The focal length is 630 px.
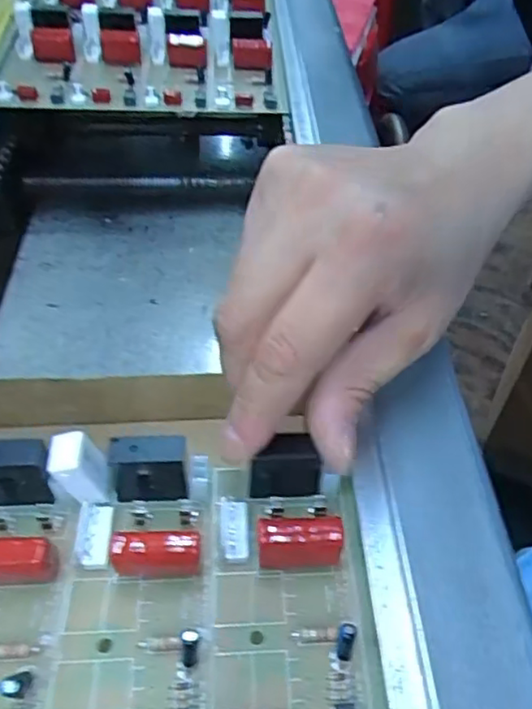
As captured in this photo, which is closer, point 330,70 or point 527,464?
point 330,70

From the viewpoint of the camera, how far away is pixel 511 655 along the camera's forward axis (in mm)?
175

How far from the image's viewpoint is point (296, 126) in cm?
38.5

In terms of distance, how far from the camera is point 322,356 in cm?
18.0

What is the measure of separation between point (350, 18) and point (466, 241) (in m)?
1.282

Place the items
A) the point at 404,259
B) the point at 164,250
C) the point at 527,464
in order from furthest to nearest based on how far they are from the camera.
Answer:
1. the point at 527,464
2. the point at 164,250
3. the point at 404,259

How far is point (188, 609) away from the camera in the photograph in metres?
0.194

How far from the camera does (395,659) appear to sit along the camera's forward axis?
180mm

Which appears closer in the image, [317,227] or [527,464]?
[317,227]

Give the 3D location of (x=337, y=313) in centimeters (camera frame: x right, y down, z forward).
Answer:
(2.0, -1.1, 17.6)

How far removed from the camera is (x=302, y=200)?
184 mm

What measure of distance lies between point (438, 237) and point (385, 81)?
71.31 inches

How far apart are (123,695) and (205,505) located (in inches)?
2.42

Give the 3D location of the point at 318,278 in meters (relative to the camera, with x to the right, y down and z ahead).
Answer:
(0.015, -0.021, 0.177)

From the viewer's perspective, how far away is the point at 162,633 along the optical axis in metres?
0.189

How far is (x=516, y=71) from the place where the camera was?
1.730 m

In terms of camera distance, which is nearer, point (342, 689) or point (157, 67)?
point (342, 689)

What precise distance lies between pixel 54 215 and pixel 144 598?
0.372 meters

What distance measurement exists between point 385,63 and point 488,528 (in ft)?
5.981

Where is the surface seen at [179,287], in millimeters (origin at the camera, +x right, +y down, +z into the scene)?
(-60, -47, 445)

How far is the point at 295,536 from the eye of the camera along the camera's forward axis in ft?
0.633

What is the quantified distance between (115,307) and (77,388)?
96 mm

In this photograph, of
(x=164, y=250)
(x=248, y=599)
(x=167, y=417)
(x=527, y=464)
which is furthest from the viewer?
(x=527, y=464)
